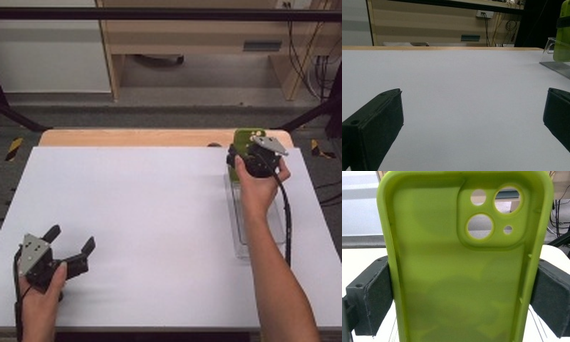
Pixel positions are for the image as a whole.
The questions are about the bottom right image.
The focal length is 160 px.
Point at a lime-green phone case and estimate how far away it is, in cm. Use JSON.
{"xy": [461, 268], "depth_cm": 8.2}
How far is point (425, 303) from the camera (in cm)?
8.9
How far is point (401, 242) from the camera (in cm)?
7.9
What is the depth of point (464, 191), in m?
0.071
